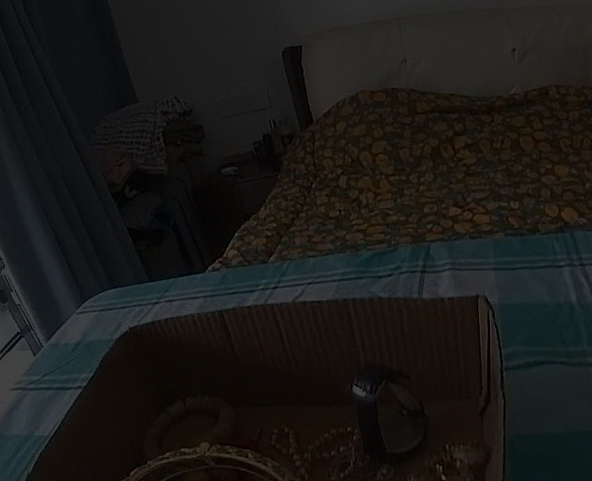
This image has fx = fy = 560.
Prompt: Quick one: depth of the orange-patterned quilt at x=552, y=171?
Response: about 5.2 feet

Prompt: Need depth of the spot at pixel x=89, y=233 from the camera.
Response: about 6.2 feet

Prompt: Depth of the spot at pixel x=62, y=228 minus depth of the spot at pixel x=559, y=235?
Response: about 3.8 feet

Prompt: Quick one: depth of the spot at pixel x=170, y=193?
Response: about 7.8 feet

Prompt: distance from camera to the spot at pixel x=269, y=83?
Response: about 8.1 feet

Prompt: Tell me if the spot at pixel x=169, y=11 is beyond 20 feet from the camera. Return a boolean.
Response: false

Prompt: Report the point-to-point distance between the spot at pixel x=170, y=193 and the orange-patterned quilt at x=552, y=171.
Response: about 5.0 feet

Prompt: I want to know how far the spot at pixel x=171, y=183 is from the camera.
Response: about 7.8 feet

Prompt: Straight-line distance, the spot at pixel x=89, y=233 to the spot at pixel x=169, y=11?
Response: about 3.9 feet

